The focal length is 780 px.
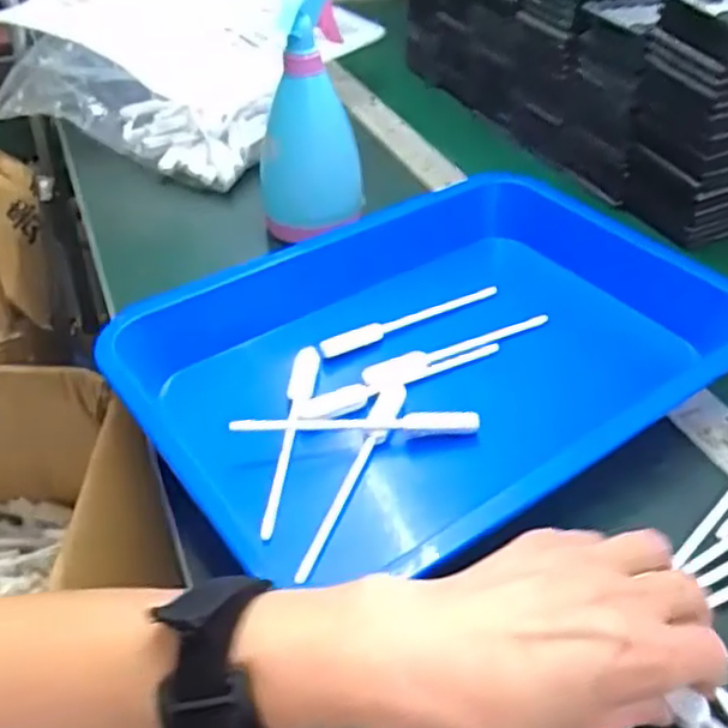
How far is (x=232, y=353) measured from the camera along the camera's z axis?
54.0cm

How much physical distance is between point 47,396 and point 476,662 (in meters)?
0.644

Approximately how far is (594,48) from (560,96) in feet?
0.203

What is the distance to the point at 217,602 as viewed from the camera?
28.9 centimetres

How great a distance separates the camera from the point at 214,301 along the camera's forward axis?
53.0cm

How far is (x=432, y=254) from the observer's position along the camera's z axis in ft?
2.033

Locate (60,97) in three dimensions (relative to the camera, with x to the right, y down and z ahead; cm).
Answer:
(-29.5, -26.2, 76.8)

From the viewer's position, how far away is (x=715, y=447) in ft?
1.520

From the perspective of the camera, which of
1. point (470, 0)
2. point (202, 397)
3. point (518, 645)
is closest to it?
point (518, 645)

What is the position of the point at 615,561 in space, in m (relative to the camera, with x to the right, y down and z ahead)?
(0.099, 0.077, 0.305)

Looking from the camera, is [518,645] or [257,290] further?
[257,290]

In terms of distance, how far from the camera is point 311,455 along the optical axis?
0.480 meters

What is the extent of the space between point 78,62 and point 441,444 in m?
0.563

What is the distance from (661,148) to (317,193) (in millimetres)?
291

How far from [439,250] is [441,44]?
0.388 m

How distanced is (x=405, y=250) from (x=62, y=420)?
42.4 centimetres

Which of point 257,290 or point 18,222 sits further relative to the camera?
point 18,222

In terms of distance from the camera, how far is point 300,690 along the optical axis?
27.1cm

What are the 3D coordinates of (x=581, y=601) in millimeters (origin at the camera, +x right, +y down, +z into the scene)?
(79, 86, 286)

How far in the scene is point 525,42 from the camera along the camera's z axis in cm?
73.3

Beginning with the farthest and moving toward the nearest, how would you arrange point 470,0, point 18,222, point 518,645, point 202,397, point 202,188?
point 18,222
point 470,0
point 202,188
point 202,397
point 518,645

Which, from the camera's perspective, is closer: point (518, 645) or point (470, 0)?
point (518, 645)

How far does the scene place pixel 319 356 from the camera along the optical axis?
0.523 meters
